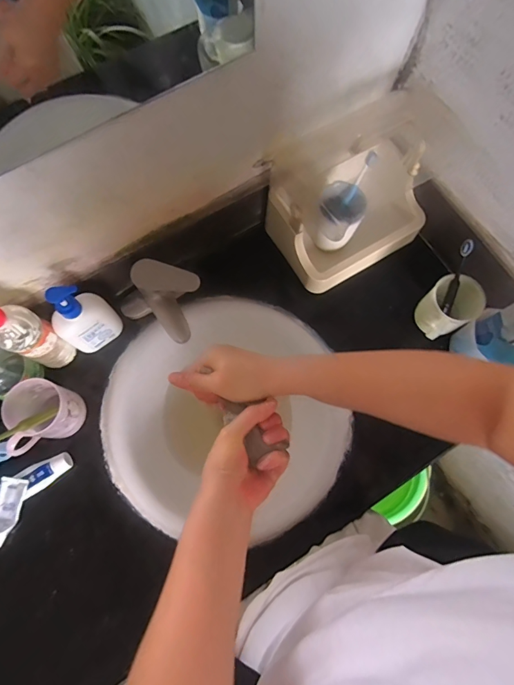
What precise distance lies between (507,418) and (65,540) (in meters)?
0.631

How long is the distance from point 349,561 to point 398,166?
2.105 ft

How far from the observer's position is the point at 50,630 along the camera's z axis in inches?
22.69

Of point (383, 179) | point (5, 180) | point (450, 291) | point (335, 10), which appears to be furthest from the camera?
point (383, 179)

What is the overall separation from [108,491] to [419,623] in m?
0.521

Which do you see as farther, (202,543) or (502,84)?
(502,84)

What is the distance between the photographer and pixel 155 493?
62.4cm

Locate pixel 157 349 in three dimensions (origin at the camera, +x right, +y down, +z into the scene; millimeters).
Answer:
(-163, 12, 656)

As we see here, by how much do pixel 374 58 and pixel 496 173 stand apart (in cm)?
24.3

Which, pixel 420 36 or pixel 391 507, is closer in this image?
pixel 420 36

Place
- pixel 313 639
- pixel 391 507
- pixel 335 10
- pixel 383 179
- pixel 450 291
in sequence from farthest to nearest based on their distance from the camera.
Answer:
1. pixel 391 507
2. pixel 383 179
3. pixel 450 291
4. pixel 335 10
5. pixel 313 639

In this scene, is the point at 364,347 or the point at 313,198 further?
the point at 364,347

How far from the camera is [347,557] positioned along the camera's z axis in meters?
0.477

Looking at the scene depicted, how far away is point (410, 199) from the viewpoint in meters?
0.740

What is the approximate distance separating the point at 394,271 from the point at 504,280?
23.1 centimetres

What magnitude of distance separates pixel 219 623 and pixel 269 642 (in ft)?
0.459

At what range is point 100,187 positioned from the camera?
0.514m

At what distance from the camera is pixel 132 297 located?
0.709 meters

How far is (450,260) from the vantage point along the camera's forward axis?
757mm

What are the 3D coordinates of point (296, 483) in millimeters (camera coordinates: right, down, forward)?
(69, 244, 689)

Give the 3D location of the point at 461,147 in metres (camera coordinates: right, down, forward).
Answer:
(0.309, -0.295, 0.603)

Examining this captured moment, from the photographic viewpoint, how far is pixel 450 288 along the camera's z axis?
2.199ft

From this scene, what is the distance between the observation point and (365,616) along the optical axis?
0.321 metres
